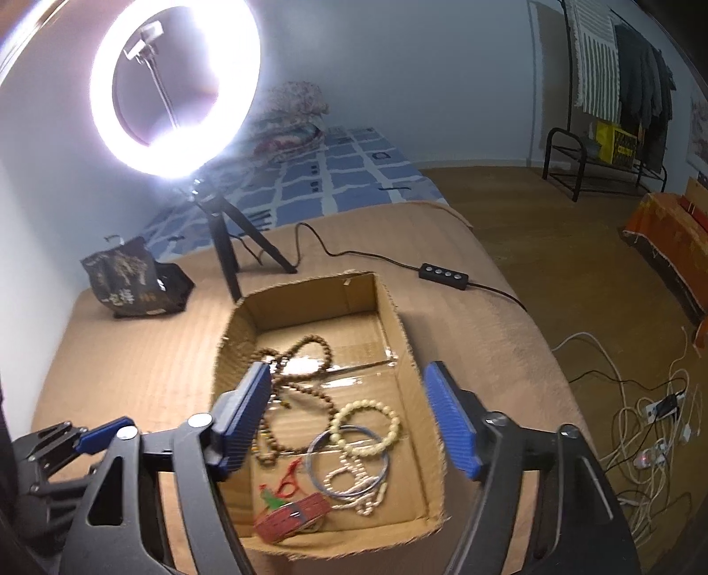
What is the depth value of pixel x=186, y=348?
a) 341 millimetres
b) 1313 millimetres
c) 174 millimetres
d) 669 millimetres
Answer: a
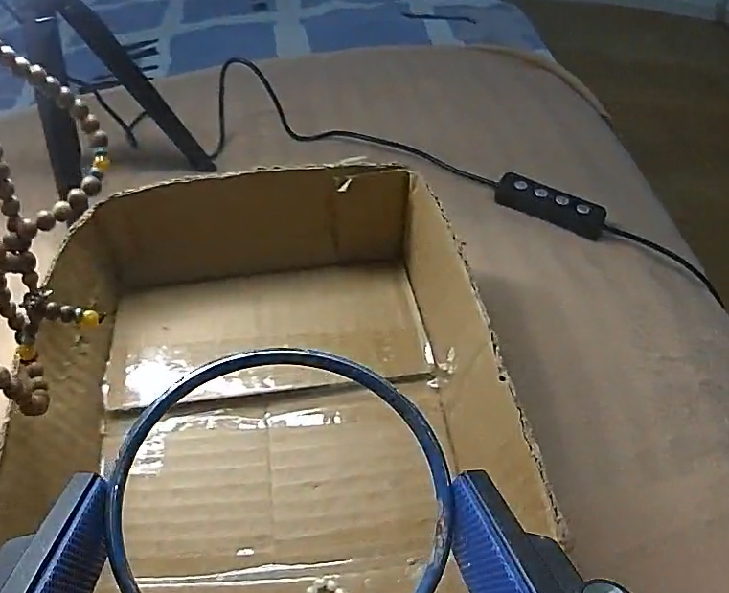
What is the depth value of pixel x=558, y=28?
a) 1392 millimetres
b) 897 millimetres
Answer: a
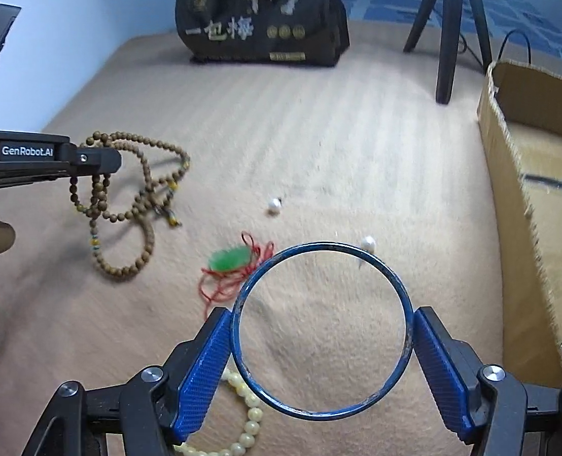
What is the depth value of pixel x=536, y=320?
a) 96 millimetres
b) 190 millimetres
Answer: a
